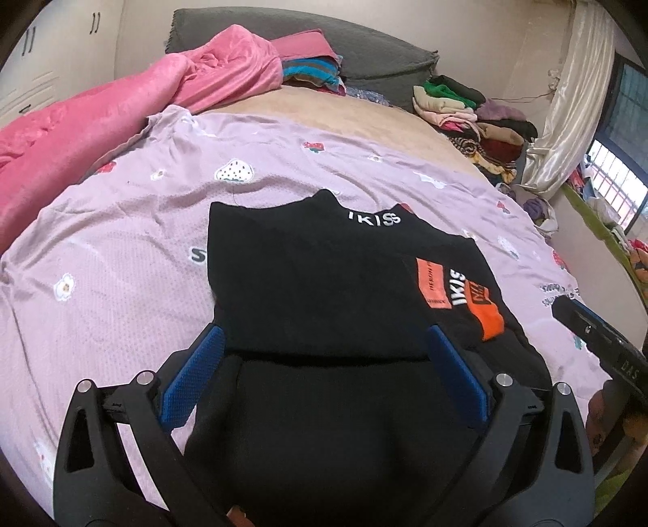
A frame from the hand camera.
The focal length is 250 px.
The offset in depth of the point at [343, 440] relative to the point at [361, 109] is -39.1 inches.
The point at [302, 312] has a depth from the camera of 8.2 inches.
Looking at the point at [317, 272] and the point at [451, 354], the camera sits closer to the point at [451, 354].
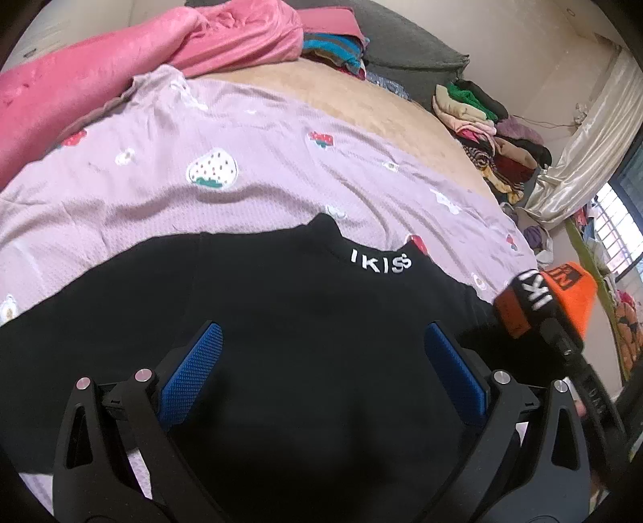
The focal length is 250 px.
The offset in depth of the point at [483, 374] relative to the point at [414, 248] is -9.5 inches.
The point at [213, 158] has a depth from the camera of 10.2 inches.
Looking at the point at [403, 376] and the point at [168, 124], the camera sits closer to the point at [403, 376].
